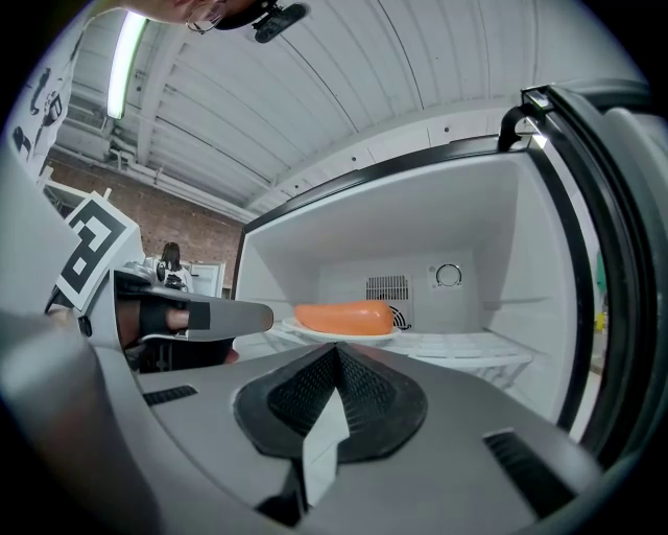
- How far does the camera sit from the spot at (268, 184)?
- ~219 cm.
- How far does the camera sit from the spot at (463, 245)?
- ~21 cm.
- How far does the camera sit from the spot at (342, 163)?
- ~185 cm.
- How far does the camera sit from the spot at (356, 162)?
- ~183 cm.
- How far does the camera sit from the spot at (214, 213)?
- ~222 cm.
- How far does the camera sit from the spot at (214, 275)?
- ~145 cm.
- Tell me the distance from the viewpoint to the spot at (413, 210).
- ~15 cm.
